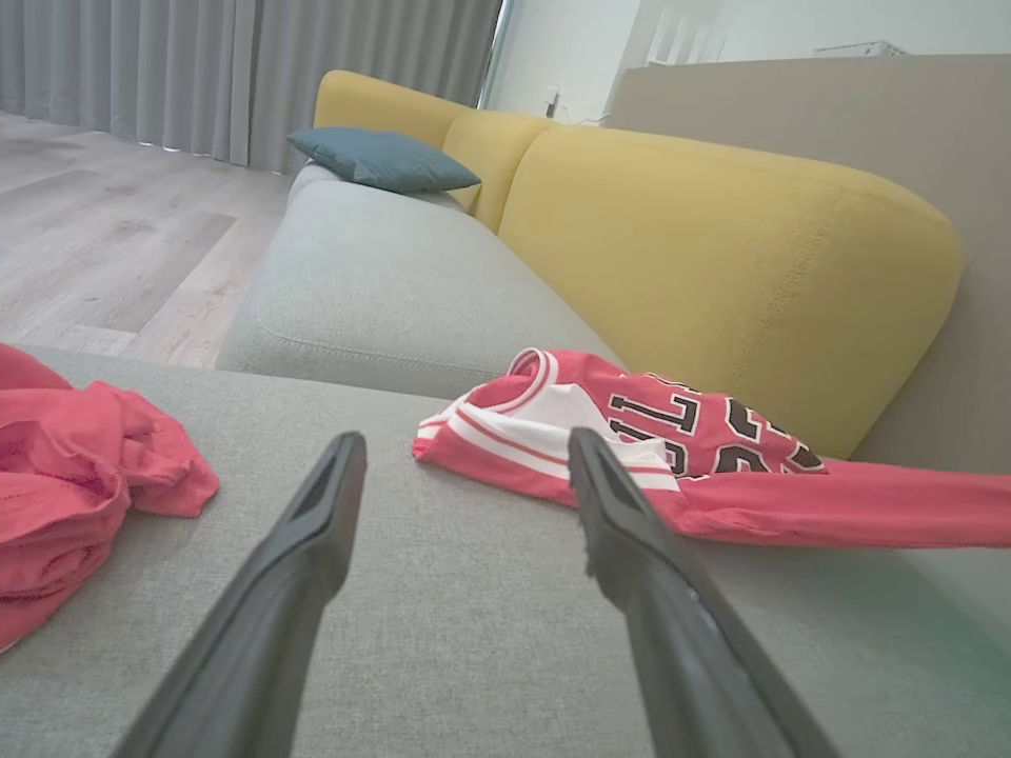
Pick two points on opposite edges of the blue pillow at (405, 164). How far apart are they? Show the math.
Physical span ~ 65.3 cm
Opposite edges: (288, 136), (479, 182)
Span in the image = sqrt((479 - 288)**2 + (182 - 136)**2) = 196 px
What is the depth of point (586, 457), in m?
0.094
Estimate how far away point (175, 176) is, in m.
2.513
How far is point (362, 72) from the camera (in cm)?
314.2
